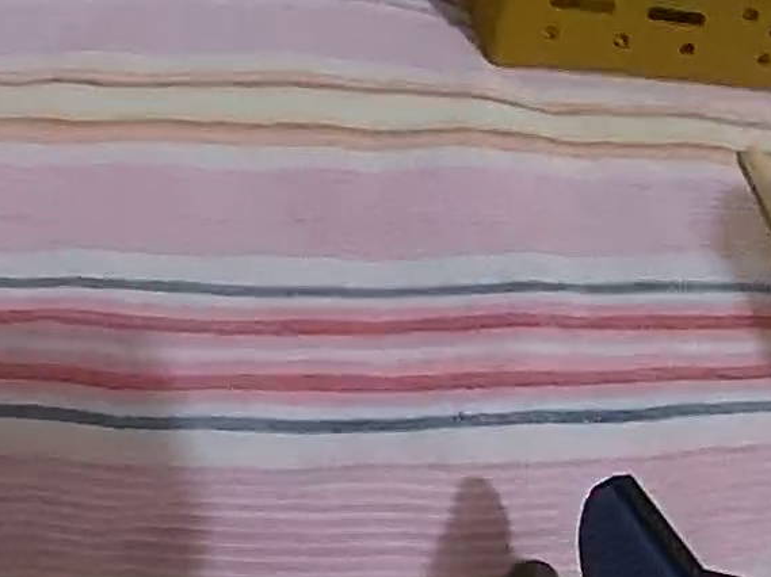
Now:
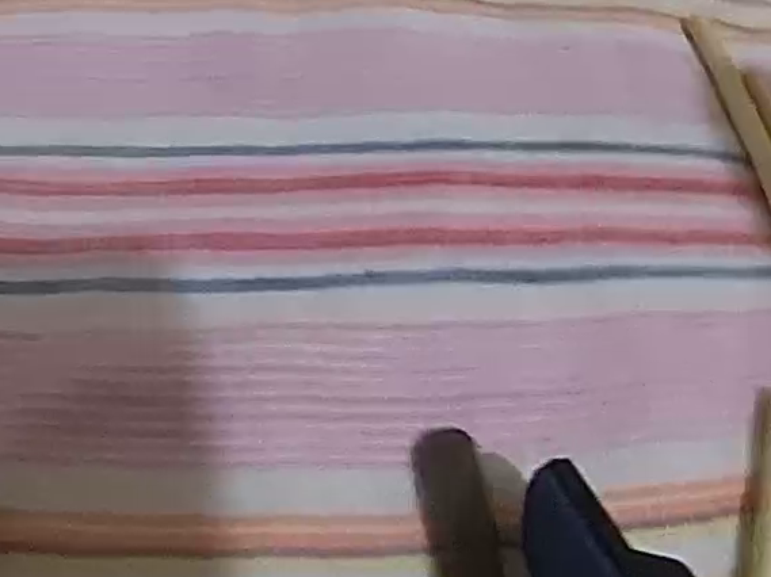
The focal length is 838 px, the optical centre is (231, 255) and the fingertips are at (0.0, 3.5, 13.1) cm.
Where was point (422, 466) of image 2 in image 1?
out of view
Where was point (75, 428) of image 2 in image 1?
[157, 559]
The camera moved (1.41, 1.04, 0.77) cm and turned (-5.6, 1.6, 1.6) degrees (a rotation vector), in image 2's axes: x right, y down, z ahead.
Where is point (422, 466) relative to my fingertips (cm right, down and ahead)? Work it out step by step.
Match in image 1: out of view, so can't triangulate
Estimated depth ≈ 12.4 cm
Right of the camera ≈ 2.9 cm
Down from the camera ≈ 3.3 cm
From the fingertips = (right, down, depth) - fingertips = (2.9, 3.3, 12.4) - (0.0, 3.5, 13.1) = (2.9, -0.2, -0.7) cm
Is that point where the fingertips would close? maybe
